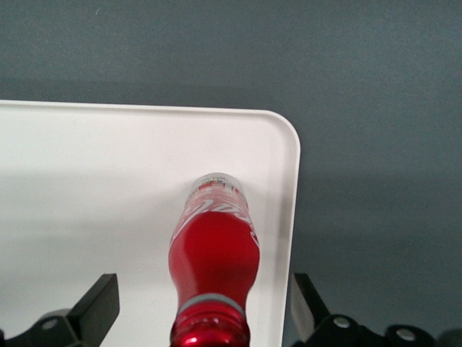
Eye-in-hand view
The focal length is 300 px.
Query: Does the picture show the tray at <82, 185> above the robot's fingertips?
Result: Yep.
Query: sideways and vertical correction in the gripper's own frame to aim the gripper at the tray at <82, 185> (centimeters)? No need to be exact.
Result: It's 12 cm left and 3 cm up in the gripper's frame.
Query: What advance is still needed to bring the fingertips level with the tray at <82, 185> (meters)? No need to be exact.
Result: Roughly 0.12 m ahead of the tips.
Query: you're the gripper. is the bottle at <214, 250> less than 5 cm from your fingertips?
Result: Yep
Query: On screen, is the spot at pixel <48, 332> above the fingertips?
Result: Nope.
